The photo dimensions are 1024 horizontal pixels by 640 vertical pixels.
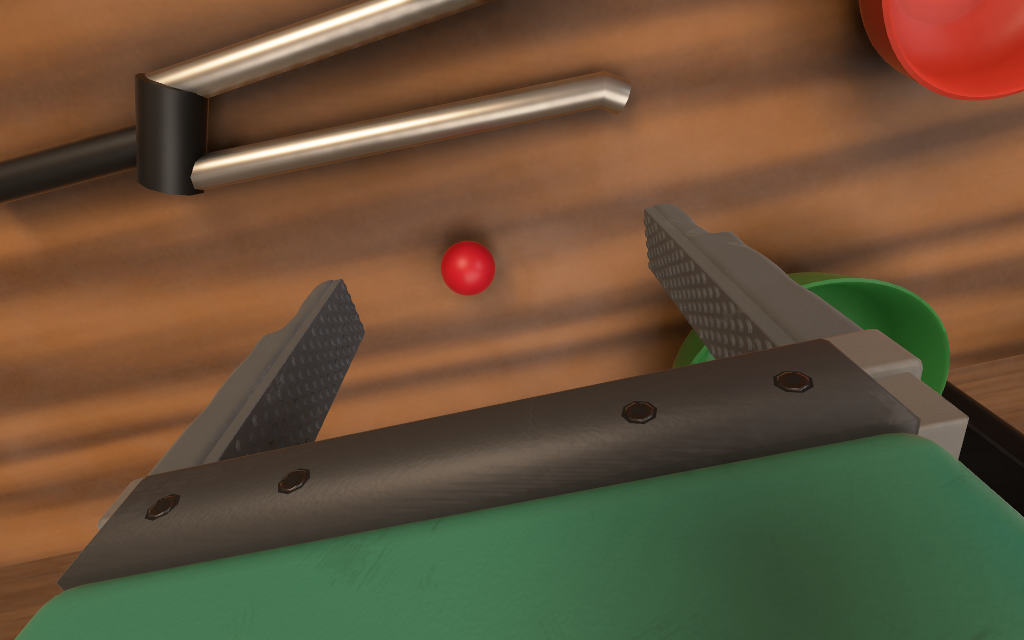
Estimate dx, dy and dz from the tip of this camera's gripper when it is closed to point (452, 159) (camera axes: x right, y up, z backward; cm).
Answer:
(-2.5, 6.5, -7.2)

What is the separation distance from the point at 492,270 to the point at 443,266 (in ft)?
0.08

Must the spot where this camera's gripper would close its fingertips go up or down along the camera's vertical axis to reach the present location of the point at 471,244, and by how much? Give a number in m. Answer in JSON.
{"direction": "up", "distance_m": 0.022}

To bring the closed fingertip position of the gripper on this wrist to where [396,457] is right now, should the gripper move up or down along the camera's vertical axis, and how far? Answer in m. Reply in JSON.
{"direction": "down", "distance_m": 0.037}

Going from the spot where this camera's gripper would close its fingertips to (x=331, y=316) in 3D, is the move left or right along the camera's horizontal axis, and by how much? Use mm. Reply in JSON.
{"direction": "left", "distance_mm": 55}

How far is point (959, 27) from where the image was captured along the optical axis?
231mm

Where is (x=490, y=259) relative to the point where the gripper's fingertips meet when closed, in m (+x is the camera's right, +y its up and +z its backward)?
(-0.006, 0.015, -0.077)

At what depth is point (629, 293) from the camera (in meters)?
0.30

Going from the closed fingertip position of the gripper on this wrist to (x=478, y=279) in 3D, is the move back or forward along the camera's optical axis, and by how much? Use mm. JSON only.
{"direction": "forward", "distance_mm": 72}

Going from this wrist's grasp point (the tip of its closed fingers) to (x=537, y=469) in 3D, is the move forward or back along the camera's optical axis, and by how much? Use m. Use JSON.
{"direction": "back", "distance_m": 0.121}

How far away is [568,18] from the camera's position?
0.23m

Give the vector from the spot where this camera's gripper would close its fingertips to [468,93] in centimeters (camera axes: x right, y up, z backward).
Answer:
(-1.6, 9.3, -5.8)

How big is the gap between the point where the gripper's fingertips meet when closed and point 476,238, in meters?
0.10

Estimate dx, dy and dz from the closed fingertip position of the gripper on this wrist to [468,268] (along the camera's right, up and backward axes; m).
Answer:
(-0.017, 0.009, -0.069)

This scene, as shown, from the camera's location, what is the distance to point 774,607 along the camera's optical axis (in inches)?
1.67

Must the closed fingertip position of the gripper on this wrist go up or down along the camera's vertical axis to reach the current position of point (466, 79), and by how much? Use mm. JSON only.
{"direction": "up", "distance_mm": 99}

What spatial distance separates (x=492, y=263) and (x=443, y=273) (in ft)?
0.09

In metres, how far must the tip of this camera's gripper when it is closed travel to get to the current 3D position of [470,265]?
0.07

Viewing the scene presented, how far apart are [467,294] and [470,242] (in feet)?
0.09

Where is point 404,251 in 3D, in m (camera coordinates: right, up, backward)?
(-0.060, 0.038, -0.278)
